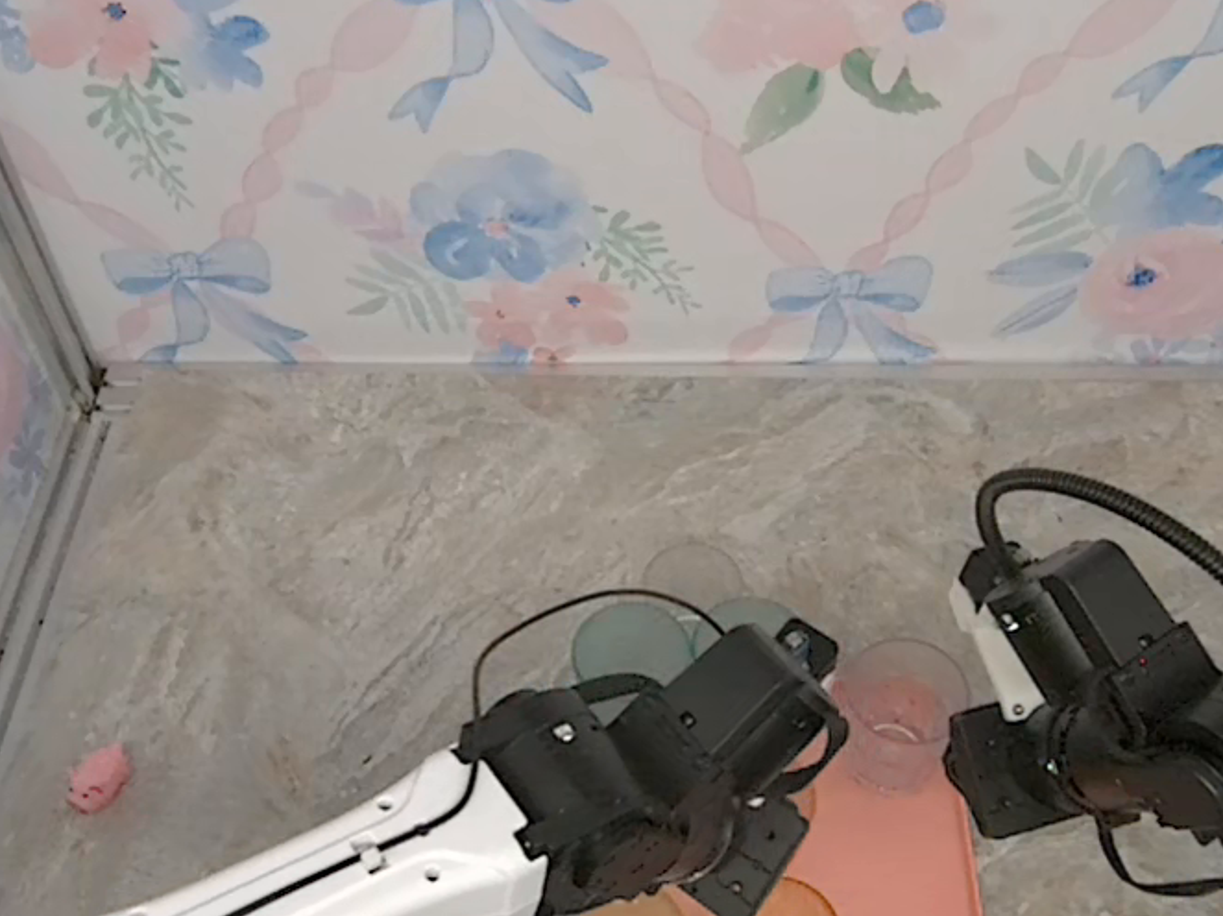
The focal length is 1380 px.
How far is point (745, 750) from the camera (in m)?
0.599
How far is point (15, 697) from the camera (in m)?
1.052
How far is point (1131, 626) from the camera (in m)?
0.612
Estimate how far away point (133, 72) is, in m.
1.060
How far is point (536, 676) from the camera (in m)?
1.046
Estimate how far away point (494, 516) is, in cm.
114.8
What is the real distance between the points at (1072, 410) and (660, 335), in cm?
37.4
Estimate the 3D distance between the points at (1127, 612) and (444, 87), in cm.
70.3
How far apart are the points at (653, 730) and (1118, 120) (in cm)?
73.8
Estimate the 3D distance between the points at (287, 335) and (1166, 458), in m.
0.791
